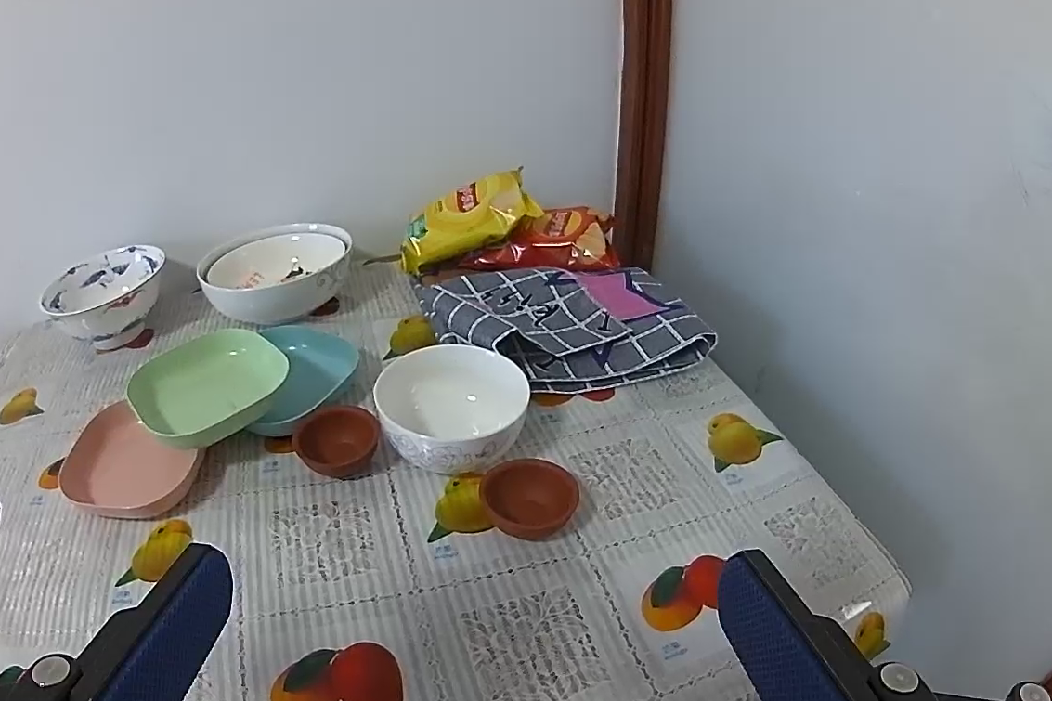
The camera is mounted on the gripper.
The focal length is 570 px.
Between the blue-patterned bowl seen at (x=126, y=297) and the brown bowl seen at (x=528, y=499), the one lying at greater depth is the blue-patterned bowl.
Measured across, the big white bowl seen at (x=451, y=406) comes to 118 mm.
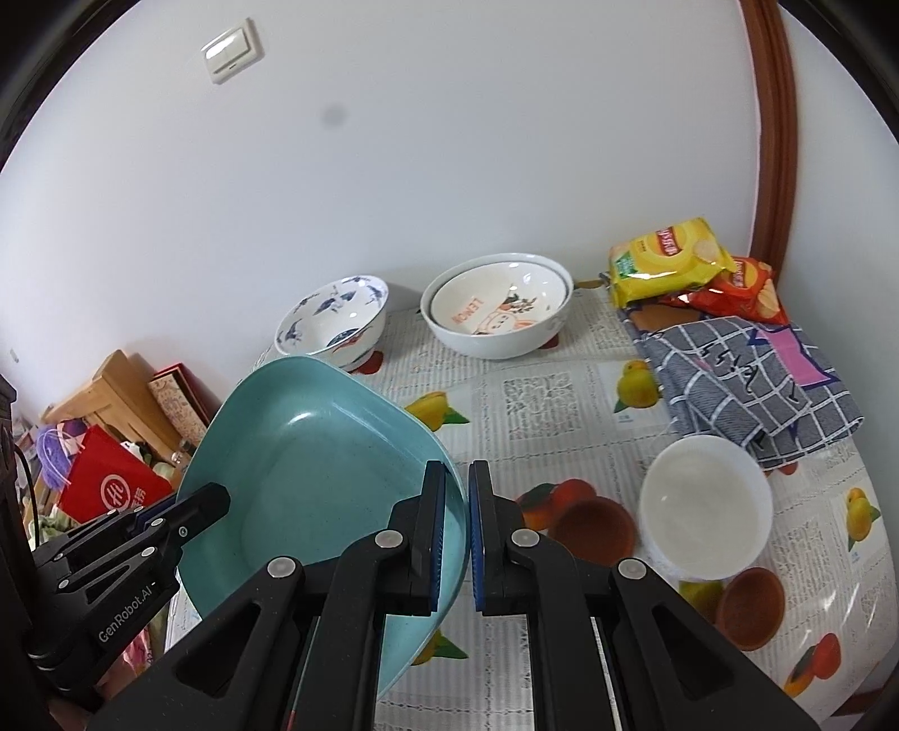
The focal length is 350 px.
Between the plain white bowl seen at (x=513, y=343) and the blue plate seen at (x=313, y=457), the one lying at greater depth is the plain white bowl.
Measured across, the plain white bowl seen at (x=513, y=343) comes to 188 mm.
